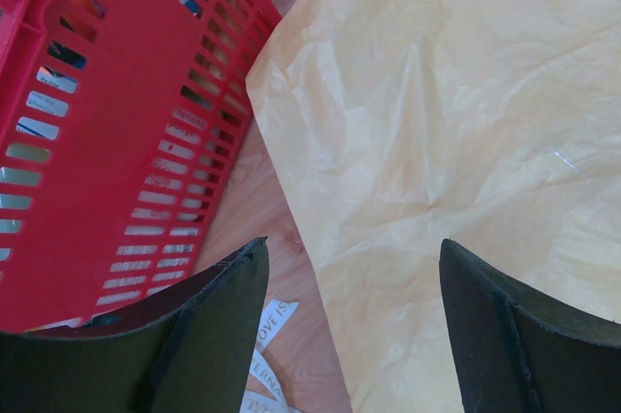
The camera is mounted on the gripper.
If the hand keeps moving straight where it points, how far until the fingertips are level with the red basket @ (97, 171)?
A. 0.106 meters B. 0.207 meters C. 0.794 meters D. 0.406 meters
A

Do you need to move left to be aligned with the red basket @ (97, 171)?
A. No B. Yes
B

